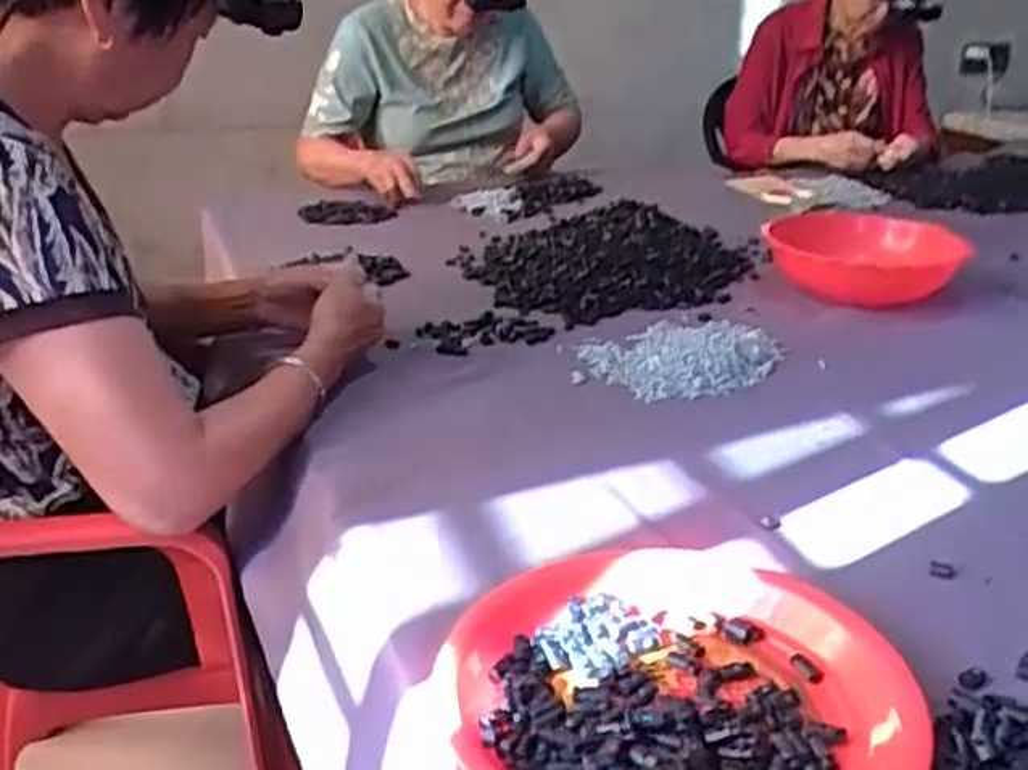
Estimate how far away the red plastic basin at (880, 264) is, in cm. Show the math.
Endpoints: (760, 229), (973, 256)
Real span ~ 26.9 cm
Span in pixels = sqrt((973 - 760)**2 + (256 - 229)**2) = 215 px
Focal length ~ 1030 px
Distance = focal length * real span / span in pixels = 1030 * 26.9 / 215 = 128.9 cm
